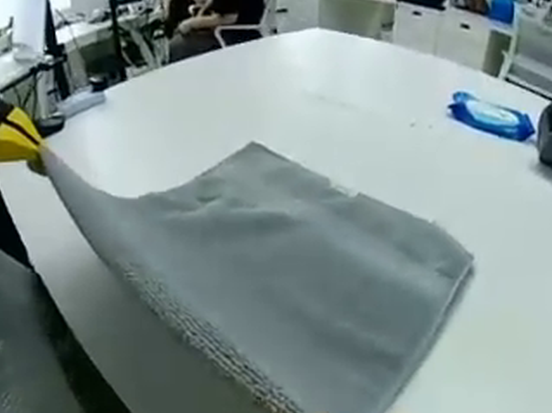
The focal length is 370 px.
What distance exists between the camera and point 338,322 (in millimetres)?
297

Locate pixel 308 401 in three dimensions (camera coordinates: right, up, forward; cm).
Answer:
(2.4, -14.7, 24.8)

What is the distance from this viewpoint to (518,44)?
6.620 feet

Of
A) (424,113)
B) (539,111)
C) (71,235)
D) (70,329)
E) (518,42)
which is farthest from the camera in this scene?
(518,42)

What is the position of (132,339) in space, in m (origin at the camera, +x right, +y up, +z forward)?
(-0.130, -0.114, 0.293)

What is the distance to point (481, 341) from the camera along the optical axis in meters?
0.276

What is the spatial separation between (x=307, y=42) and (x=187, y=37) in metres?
1.352

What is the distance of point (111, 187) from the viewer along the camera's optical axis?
481mm

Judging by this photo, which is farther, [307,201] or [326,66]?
[326,66]

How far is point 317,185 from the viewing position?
454 millimetres

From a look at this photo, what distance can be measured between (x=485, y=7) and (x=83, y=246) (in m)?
3.790

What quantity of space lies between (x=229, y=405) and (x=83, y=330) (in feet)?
0.532

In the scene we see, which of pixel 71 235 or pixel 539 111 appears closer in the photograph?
pixel 71 235

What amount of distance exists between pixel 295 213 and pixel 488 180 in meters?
0.305

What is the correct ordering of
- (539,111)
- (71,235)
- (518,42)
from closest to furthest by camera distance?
(71,235)
(539,111)
(518,42)

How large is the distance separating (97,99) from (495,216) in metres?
0.813

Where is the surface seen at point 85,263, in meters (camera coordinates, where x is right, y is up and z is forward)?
(-0.214, -0.057, 0.368)

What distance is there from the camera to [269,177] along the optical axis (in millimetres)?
473

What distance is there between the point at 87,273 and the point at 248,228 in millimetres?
185

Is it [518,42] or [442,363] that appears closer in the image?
[442,363]

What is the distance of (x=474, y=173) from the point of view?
491 millimetres

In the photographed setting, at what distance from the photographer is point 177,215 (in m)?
0.404

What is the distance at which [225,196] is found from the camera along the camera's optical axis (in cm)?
43.7
